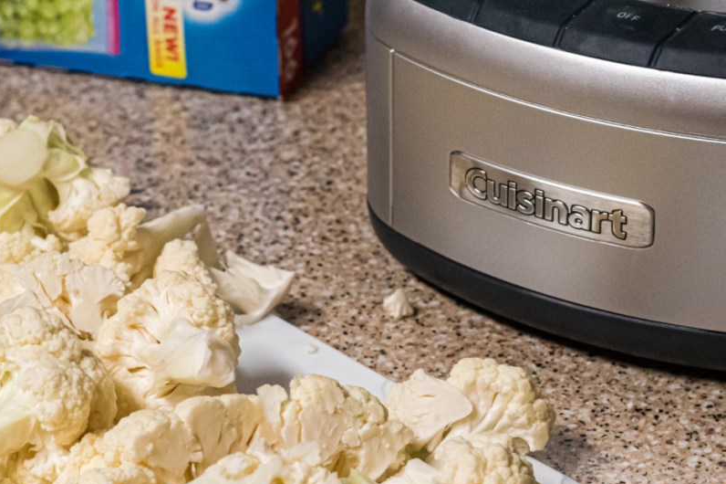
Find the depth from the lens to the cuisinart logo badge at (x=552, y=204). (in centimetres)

62.1 cm

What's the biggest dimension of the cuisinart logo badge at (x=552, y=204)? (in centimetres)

7.2 cm

